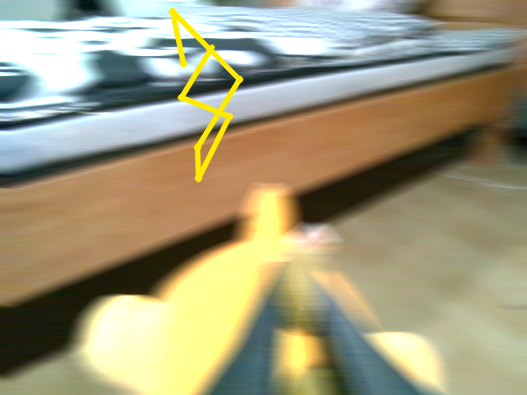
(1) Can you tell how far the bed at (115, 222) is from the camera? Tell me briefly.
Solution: The camera is 49 cm from the bed at (115, 222).
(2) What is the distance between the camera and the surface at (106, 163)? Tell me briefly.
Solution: I'd say 45 cm.
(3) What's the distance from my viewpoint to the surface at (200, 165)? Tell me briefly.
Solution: Estimated at 54 cm.
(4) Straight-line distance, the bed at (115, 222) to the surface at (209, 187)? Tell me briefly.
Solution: About 16 cm.
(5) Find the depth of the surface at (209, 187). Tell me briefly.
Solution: Somewhere near 57 cm.
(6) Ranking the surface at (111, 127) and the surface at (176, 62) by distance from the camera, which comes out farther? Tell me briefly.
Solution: The surface at (176, 62), I'd say.
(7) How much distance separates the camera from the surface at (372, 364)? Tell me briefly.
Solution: It's about 6 cm away.
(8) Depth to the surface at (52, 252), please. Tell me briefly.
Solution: Its depth is about 45 cm.
